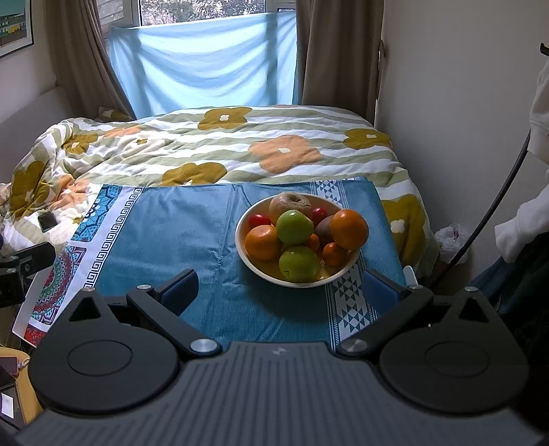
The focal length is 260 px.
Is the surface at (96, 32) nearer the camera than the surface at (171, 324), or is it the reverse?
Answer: surface at (171, 324)
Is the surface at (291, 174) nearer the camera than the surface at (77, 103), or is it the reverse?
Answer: surface at (291, 174)
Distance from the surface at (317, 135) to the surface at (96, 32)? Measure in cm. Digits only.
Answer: 159.0
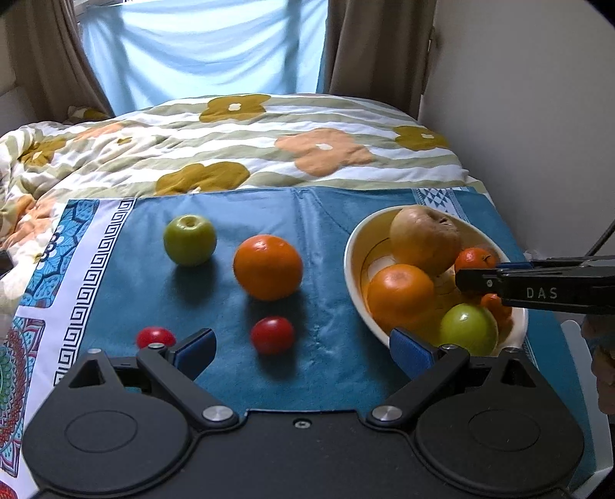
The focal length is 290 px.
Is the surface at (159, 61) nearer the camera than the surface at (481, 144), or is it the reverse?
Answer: surface at (481, 144)
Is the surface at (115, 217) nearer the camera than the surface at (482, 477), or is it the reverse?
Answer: surface at (482, 477)
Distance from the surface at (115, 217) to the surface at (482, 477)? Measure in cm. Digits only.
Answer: 41.3
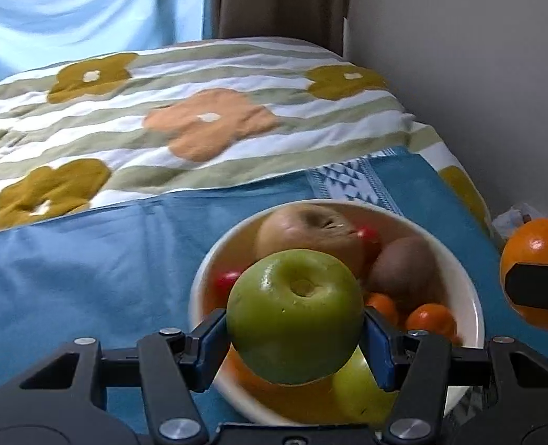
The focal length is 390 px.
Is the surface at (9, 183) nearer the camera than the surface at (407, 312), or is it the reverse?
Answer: surface at (407, 312)
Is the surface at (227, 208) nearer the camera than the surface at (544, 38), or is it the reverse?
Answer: surface at (227, 208)
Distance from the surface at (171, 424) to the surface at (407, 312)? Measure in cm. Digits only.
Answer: 22.3
